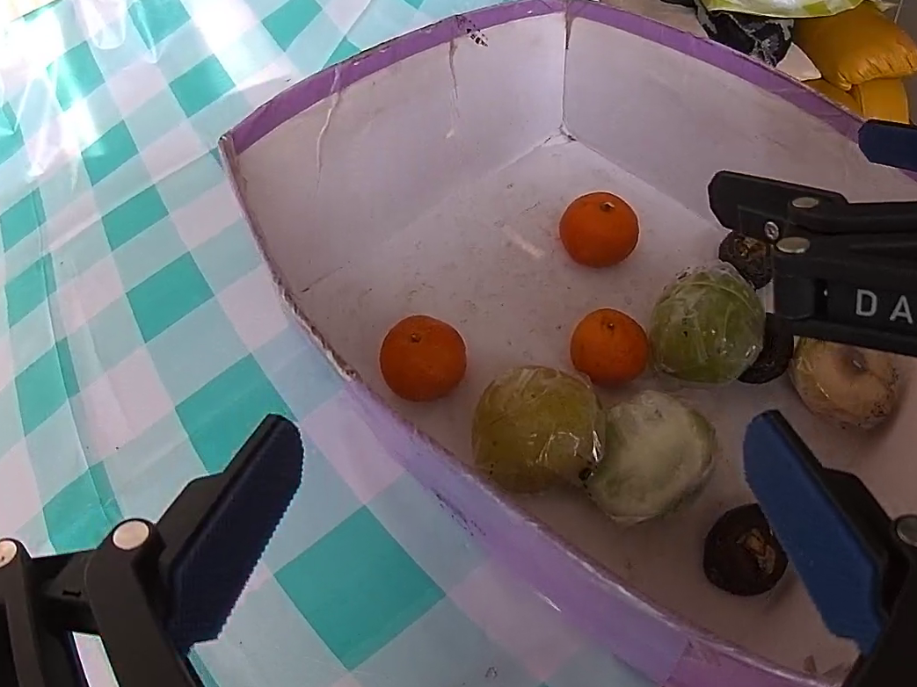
will need to grip the orange near (x=421, y=350), how wide is it
a) 0.7 inches
b) 1.6 inches
c) 1.0 inches
d) 0.4 inches
b
Which is at less depth: the dark wrinkled fruit near (x=744, y=557) or the orange near (x=421, y=350)?
a) the dark wrinkled fruit
b) the orange
a
